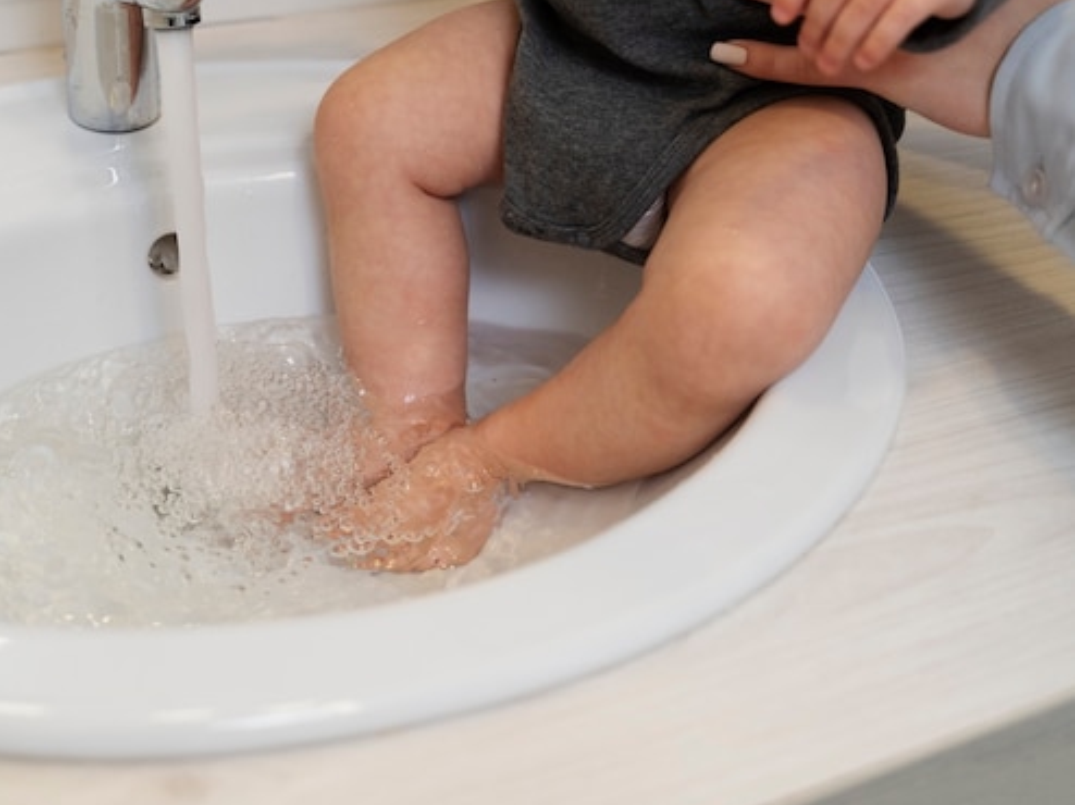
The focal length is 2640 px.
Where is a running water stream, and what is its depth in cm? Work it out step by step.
Pixel: (188, 212)
Edges: (175, 29), (205, 412)
Size in the image = sqrt((205 - 175)^2 + (412 - 29)^2) = 384 px
Actual size ≈ 16.0 cm
Depth = focal length * actual size / size in the image = 2640 * 16.0 / 384 = 110.0 cm
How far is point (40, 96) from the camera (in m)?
1.205
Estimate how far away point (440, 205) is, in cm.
112.8
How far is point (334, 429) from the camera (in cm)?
113.1
